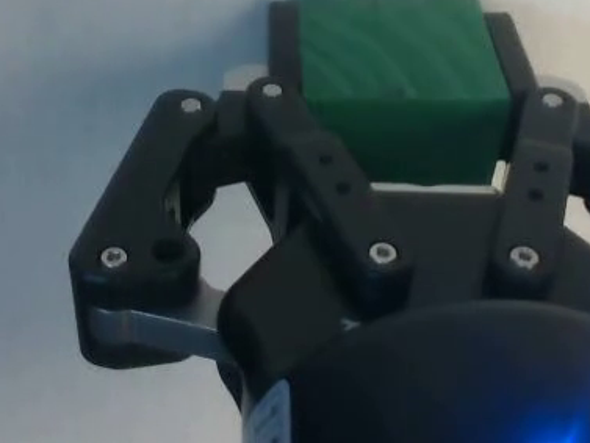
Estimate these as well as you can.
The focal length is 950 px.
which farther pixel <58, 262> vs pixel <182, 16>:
Pixel <58, 262>.
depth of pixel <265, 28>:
26 cm.
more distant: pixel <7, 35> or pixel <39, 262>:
Pixel <39, 262>.
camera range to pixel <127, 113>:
28 cm.
